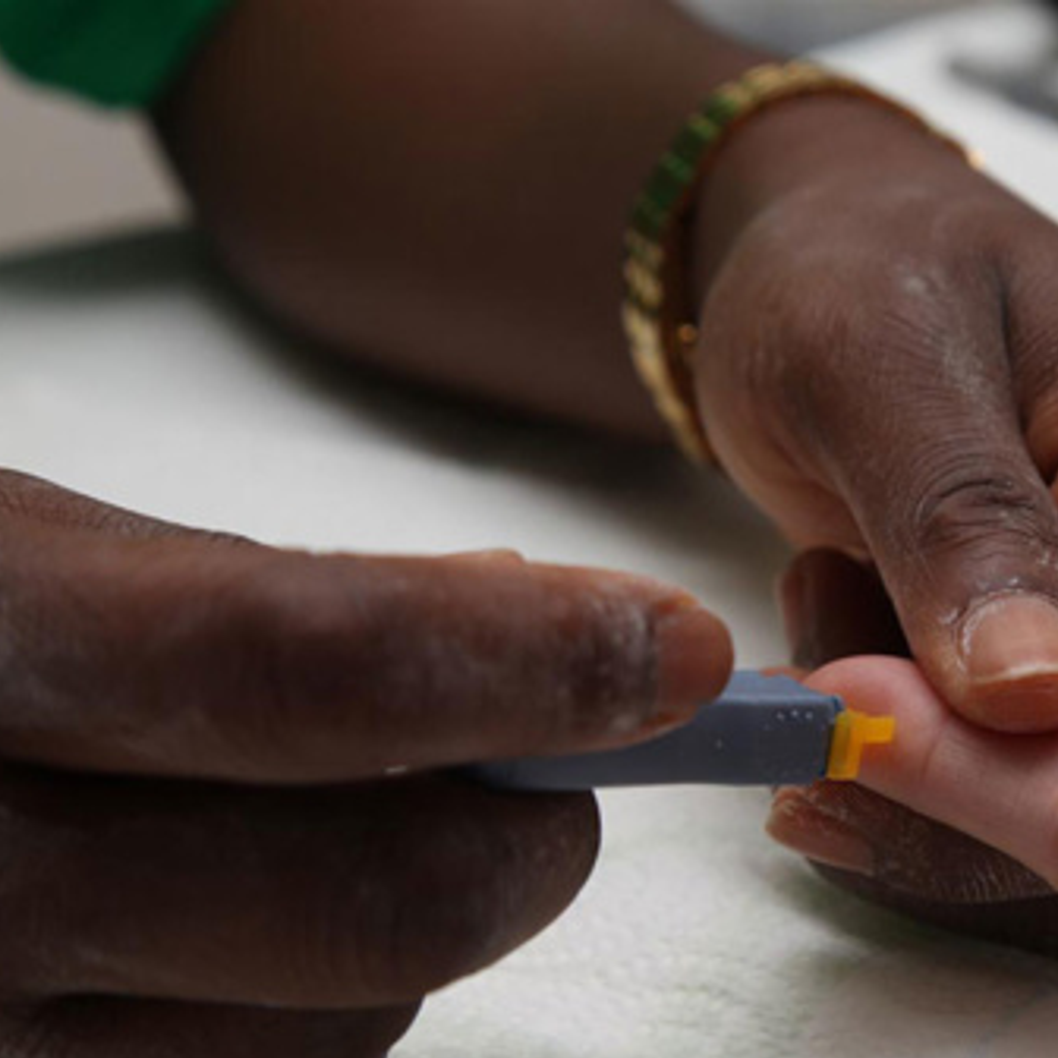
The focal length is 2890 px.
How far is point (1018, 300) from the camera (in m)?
0.359
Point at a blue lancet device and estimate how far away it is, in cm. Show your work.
Location: (722, 744)
Opposite edges: (480, 779), (892, 722)
Span in pixels = √((892 − 480)² + (779 − 722)²) = 416 px
Real span ≈ 4.2 cm
Depth = focal length × real span / span in pixels = 2890 × 4.2 / 416 = 29.2 cm
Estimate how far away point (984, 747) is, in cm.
31.5
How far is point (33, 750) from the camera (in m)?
0.258
